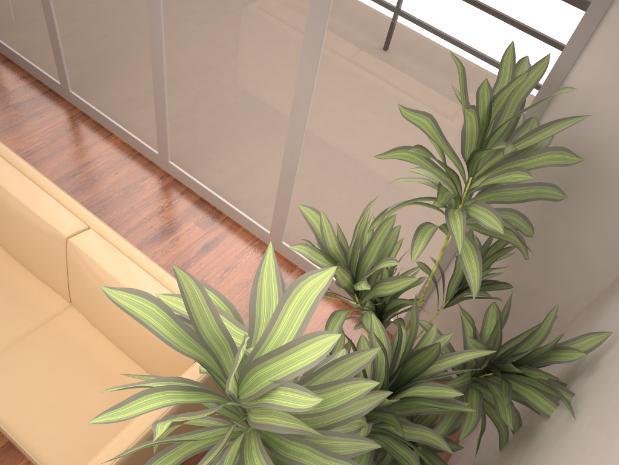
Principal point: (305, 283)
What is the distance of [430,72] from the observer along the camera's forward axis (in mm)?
2138

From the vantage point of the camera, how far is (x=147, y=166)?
151 inches

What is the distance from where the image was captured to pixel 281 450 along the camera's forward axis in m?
1.14

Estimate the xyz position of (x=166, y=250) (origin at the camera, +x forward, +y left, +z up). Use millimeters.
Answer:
(3430, 894, 219)

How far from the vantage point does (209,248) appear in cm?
350

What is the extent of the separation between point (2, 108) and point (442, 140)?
11.7 feet

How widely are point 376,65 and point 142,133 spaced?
204cm

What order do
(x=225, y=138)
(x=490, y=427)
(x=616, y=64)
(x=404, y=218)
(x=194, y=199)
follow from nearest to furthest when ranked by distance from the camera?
(x=616, y=64) → (x=490, y=427) → (x=404, y=218) → (x=225, y=138) → (x=194, y=199)

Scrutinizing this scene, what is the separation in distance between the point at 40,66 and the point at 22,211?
86.3 inches

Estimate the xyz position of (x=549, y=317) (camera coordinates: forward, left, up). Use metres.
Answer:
(1.72, -0.79, -0.11)

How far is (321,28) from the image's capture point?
231cm

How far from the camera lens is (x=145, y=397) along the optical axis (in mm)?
1032

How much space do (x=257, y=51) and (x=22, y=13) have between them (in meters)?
2.19

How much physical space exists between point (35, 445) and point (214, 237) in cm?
174

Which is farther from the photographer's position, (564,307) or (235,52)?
(235,52)

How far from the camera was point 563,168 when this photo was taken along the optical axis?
2047mm

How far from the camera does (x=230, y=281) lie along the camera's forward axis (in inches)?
133

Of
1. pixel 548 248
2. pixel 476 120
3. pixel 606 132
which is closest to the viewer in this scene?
pixel 476 120

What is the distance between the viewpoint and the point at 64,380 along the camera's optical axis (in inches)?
94.3

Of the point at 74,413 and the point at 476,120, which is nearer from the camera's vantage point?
the point at 476,120

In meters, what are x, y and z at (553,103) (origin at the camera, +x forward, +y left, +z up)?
(1.93, -0.90, 0.65)

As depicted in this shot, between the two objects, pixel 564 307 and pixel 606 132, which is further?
pixel 564 307

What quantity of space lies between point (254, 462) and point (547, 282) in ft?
6.00
